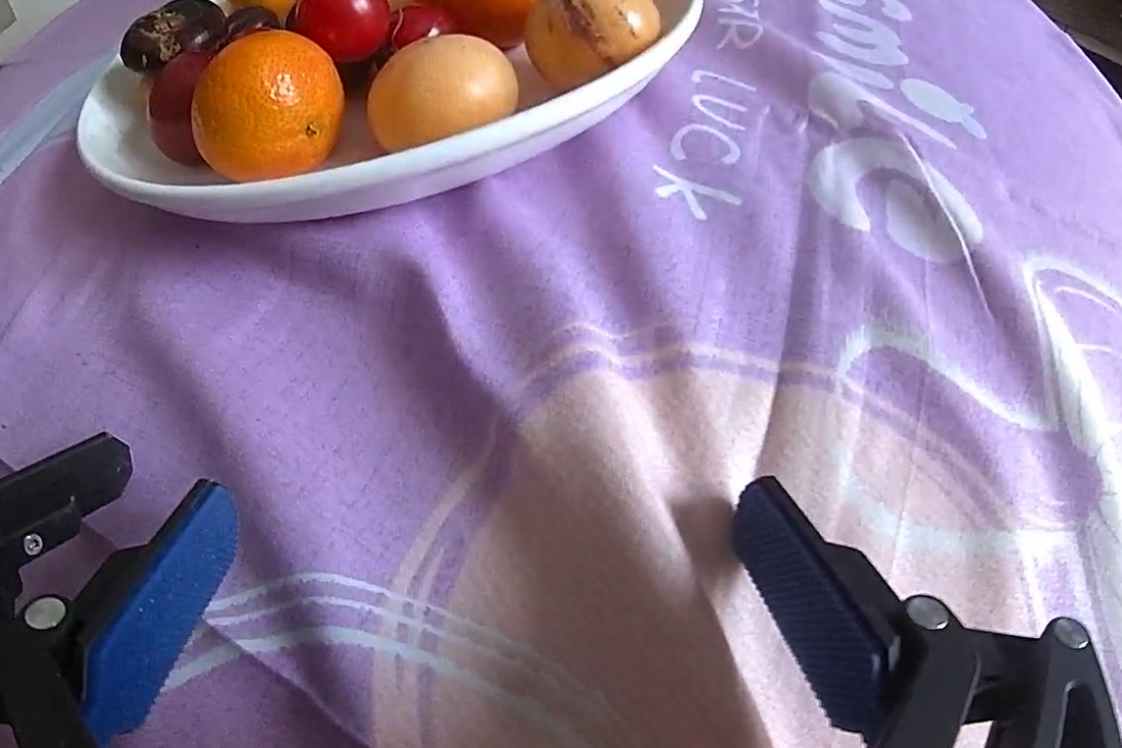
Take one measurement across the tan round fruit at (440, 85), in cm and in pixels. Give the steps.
Actual span ≈ 4.4 cm
Endpoints: (366, 110), (510, 63)
Span in pixels = √((510 − 366)² + (110 − 63)²) = 151 px
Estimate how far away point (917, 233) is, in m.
0.15
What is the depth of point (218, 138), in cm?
15.9
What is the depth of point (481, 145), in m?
0.14
